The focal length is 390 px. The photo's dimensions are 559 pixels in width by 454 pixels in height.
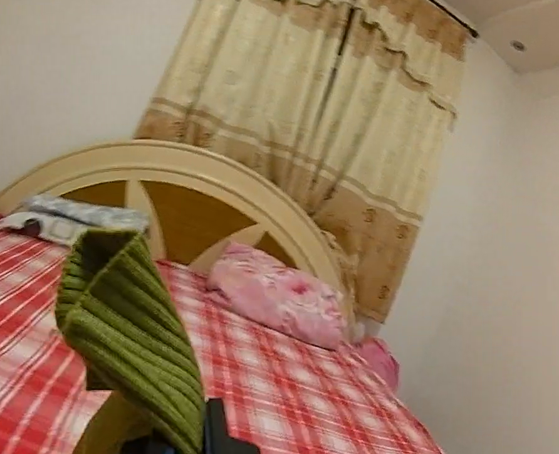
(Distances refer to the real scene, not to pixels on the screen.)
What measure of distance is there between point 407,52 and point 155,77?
139.5cm

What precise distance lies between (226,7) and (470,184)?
1.701m

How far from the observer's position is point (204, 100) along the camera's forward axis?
173.7 centimetres

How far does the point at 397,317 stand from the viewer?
6.983 ft

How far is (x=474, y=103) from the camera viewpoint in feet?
7.236

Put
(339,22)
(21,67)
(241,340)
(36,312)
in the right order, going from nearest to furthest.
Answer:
1. (36,312)
2. (241,340)
3. (21,67)
4. (339,22)

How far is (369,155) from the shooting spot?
198.8cm

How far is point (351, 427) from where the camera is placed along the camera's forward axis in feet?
2.614

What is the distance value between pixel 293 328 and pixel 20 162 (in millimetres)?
1484

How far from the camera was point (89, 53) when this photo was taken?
1.611m

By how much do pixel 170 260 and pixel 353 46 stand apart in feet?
4.937

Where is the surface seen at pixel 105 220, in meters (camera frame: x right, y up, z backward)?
(-0.657, 0.043, -1.360)

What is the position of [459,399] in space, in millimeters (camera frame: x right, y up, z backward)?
(1070, -881, -1844)

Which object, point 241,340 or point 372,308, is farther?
point 372,308

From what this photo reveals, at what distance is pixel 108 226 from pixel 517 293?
2.044 meters

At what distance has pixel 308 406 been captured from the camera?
81.3cm

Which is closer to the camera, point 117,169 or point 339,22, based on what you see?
point 117,169

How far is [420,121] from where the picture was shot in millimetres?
2052

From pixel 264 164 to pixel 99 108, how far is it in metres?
0.837

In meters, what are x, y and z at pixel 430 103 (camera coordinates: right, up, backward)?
(0.911, 0.752, -2.066)

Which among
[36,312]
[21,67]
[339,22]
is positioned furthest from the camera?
[339,22]

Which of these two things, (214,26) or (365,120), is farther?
(365,120)

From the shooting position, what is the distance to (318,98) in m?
1.868
